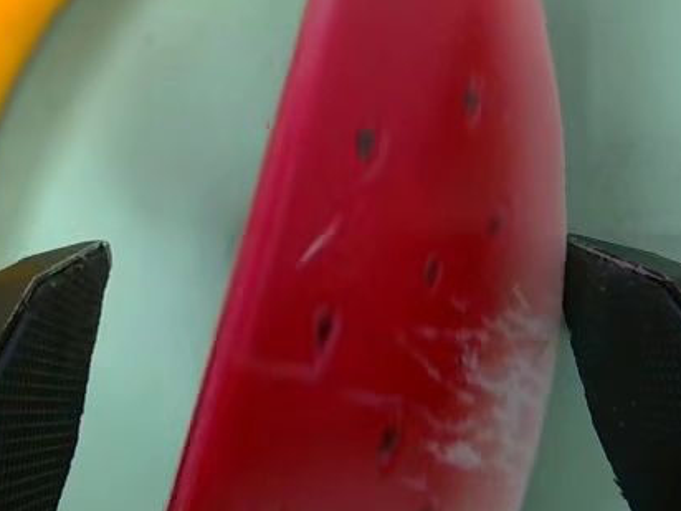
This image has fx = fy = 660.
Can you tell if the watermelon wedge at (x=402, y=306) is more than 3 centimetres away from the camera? Yep
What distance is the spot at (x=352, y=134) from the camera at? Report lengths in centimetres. Estimated at 6.5 centimetres.
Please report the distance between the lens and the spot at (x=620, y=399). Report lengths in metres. I'd estimate 0.084 metres.
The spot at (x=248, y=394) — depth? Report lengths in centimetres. Roughly 6.2 centimetres.
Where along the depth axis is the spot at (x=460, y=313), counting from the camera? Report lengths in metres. Close to 0.080 metres.
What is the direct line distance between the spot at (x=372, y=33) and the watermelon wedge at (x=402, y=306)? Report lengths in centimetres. 2.9 centimetres
